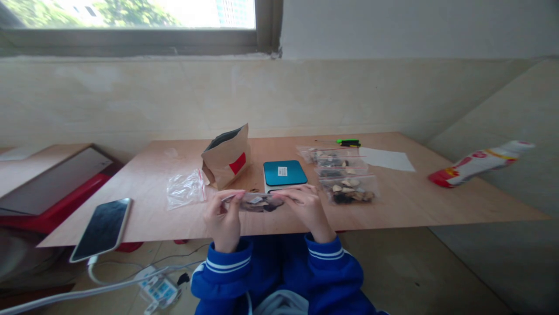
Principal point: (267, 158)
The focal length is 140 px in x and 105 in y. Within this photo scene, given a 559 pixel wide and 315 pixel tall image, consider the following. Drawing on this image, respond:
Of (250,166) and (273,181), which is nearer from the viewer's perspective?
(273,181)

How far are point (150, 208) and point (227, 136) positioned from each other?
1.132 ft

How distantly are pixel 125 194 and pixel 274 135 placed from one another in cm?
59.1

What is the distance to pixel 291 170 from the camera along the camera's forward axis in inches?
18.08

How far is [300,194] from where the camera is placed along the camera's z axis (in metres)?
0.258

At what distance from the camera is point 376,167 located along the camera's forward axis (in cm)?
50.5

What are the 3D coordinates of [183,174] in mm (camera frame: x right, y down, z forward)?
(-287, 73, 478)

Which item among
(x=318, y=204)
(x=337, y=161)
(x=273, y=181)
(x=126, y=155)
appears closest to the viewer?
(x=318, y=204)

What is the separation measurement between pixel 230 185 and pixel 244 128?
0.246 m

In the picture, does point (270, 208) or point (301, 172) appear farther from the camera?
point (301, 172)

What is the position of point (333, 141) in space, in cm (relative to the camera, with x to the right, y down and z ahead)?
(30.9, -10.4, 64.7)

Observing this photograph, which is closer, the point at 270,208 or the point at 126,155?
the point at 270,208

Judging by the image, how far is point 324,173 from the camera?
44.8cm

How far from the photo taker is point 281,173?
1.472ft

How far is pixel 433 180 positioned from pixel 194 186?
74.8 cm

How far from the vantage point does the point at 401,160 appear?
0.530 meters

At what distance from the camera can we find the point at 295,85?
478mm

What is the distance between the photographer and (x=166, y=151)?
1.919 feet

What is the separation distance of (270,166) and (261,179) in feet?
0.215

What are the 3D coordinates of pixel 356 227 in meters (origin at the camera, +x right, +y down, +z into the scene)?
(0.214, 0.219, 0.332)

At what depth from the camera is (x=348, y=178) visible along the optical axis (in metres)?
0.418

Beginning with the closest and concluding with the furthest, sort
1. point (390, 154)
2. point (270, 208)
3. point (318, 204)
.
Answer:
1. point (318, 204)
2. point (270, 208)
3. point (390, 154)

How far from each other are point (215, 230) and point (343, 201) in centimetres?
33.7
